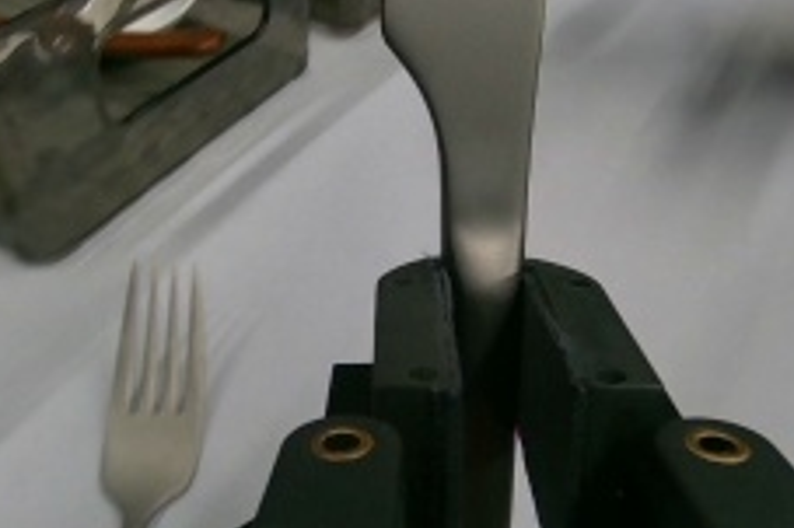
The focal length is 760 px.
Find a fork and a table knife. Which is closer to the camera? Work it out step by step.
Fork: at (152, 382), depth ≈ 20.5 cm
Table knife: at (470, 50), depth ≈ 9.2 cm
Compare the depths: 9.2 < 20.5
Closer: table knife
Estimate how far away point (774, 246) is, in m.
0.277
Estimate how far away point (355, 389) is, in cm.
8.7
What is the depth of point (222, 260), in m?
0.243
